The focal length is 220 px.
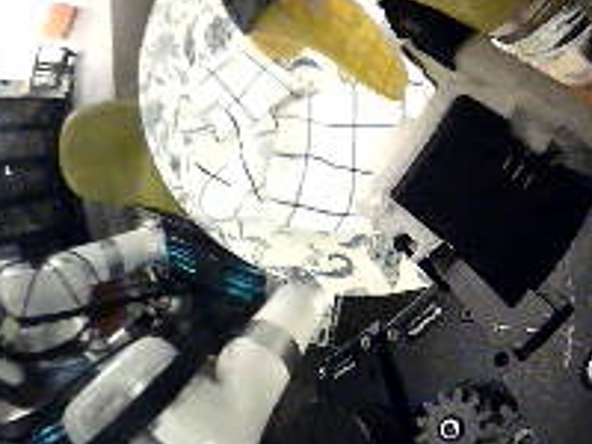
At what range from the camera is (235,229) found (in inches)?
11.25

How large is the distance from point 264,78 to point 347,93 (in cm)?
11.3

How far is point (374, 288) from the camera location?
1.047ft

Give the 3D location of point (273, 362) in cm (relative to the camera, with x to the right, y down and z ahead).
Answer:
(-3.1, 18.4, 27.2)

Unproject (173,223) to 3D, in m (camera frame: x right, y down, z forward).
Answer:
(-0.328, 0.012, 0.565)

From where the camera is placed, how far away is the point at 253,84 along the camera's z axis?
0.869 ft

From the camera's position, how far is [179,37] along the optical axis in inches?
13.23

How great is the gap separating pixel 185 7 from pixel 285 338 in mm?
654

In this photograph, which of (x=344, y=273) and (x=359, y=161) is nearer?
(x=359, y=161)

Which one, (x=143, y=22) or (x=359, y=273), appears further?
(x=143, y=22)

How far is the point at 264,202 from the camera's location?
0.233m

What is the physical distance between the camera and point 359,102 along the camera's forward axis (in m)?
0.237

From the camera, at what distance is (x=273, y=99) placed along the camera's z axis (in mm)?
250

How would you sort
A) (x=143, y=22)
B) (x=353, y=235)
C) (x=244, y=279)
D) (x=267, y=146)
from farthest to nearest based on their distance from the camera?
(x=143, y=22), (x=244, y=279), (x=353, y=235), (x=267, y=146)

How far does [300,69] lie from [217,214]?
229 millimetres

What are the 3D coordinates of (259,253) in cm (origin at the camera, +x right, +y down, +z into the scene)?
(-6.3, 5.4, 38.3)

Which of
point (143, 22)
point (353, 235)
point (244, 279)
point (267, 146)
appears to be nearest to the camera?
point (267, 146)

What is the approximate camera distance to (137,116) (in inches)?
31.90

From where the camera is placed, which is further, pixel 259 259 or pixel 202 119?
pixel 259 259

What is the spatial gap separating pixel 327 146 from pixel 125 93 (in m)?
2.435

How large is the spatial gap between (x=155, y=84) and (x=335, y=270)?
528mm

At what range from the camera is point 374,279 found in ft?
1.031

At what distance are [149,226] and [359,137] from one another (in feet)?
2.061
